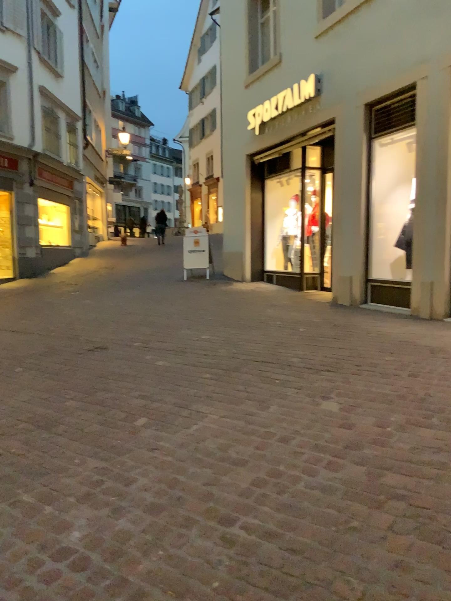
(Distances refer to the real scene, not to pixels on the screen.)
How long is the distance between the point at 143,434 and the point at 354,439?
4.15 ft

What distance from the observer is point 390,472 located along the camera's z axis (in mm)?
2357

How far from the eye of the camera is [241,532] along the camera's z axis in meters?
2.02

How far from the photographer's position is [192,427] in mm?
3092

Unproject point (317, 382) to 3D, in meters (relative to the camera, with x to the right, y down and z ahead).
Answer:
(0.68, 0.65, 3.62)

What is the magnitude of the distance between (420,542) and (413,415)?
44.3 inches

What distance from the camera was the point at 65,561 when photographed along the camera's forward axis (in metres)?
1.96

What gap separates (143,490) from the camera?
7.91 feet

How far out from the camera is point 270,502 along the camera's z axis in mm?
2211

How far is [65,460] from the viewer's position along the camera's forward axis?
2.82 metres

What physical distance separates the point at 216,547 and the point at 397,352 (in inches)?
106

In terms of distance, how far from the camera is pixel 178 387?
151 inches

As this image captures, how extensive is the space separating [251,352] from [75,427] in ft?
5.86

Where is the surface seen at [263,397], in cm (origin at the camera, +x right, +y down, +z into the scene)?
(27, 72, 346)

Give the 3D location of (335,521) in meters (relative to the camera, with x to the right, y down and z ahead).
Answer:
(0.46, 0.93, 2.04)

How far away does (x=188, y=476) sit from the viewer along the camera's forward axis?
250 cm

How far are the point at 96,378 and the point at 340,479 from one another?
2.54 meters
